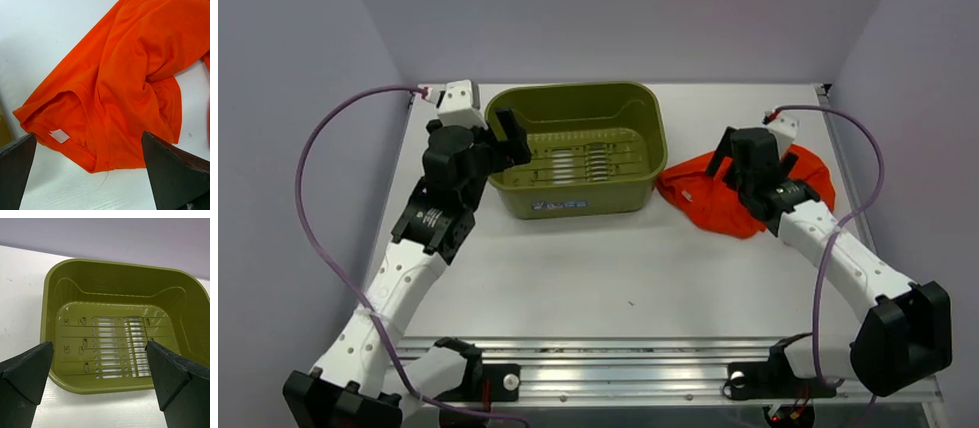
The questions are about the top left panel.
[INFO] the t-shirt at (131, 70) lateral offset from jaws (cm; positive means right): +5.9
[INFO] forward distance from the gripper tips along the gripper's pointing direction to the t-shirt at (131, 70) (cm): 13.7
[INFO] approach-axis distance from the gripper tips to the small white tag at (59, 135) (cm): 8.8
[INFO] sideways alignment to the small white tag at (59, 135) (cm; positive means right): -5.3
